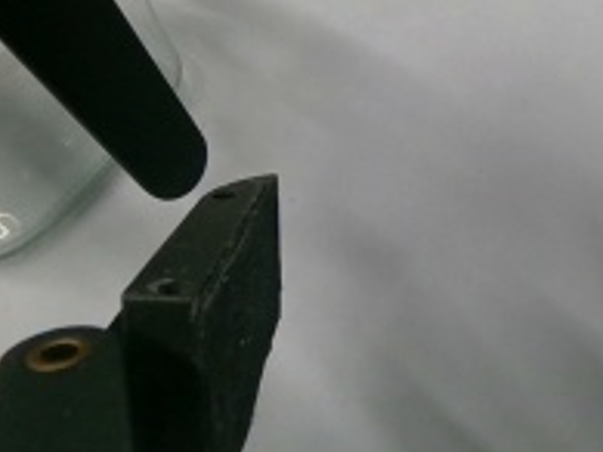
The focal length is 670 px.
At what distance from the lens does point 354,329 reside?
0.131m

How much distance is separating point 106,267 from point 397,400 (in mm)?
71

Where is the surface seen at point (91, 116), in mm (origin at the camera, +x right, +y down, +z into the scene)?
(-34, -19, 116)

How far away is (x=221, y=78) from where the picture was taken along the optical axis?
0.577 feet

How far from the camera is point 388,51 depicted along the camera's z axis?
0.544 ft

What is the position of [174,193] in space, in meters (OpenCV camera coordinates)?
(-0.024, -0.006, 0.133)

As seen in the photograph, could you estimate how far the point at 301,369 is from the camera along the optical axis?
0.426 feet

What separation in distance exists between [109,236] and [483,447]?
3.64 inches

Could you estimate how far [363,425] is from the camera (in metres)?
0.121

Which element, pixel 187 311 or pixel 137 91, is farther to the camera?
pixel 137 91

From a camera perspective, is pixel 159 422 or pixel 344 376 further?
pixel 344 376

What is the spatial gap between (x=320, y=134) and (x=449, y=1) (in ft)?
0.172

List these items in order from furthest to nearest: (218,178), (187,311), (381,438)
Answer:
(218,178) > (381,438) > (187,311)

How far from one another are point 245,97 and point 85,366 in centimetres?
11.4

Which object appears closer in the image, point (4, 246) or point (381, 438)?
point (381, 438)

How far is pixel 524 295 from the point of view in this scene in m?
0.124

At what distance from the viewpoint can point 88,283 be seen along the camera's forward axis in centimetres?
15.3

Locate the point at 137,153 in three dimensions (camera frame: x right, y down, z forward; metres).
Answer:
(-0.029, -0.013, 0.125)

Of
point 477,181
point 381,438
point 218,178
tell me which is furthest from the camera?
point 218,178

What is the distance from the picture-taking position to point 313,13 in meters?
0.180

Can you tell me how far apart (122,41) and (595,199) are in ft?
0.307

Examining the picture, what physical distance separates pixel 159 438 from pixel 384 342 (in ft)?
0.210

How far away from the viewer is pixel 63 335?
0.231 ft
